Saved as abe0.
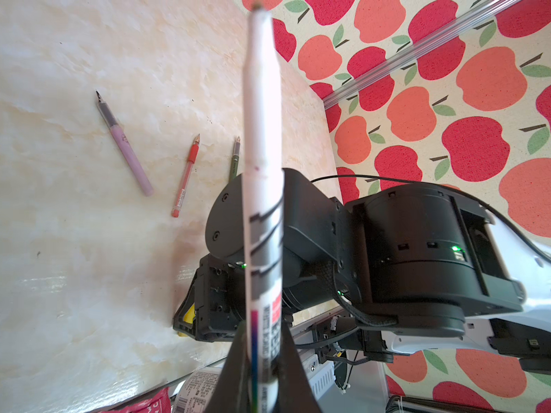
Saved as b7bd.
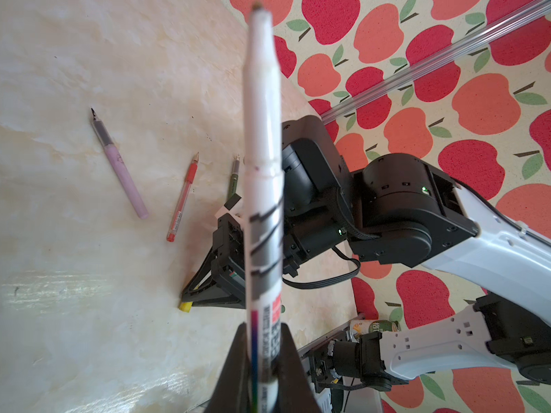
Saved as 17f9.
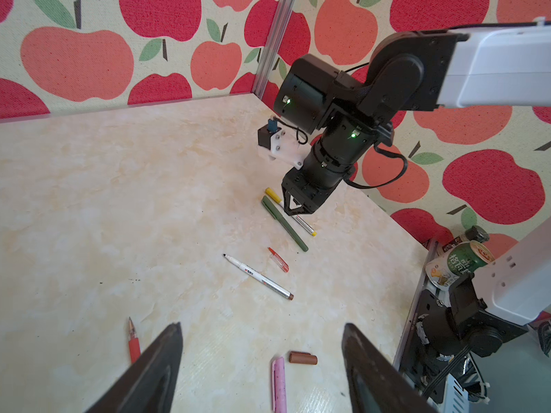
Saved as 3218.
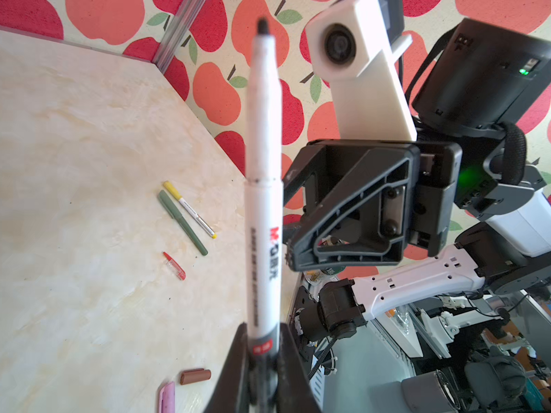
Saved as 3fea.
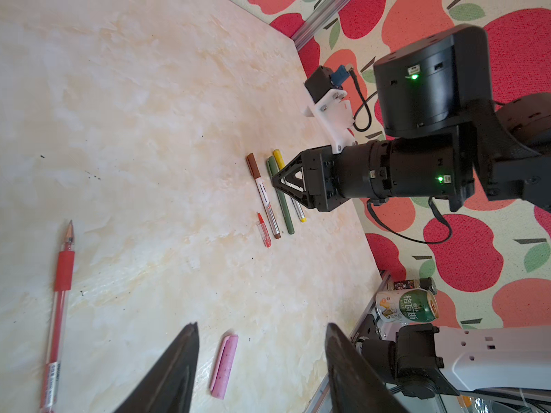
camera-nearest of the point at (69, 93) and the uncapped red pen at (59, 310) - The uncapped red pen at (59, 310).
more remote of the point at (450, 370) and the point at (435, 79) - The point at (450, 370).
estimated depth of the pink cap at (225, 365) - 26 cm.
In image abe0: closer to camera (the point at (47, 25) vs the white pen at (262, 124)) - The white pen at (262, 124).
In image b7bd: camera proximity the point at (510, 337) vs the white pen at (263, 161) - The white pen at (263, 161).
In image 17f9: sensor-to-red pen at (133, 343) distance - 27 cm.
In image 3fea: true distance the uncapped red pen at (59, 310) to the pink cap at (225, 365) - 17 cm.
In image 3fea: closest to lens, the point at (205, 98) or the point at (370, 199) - The point at (370, 199).
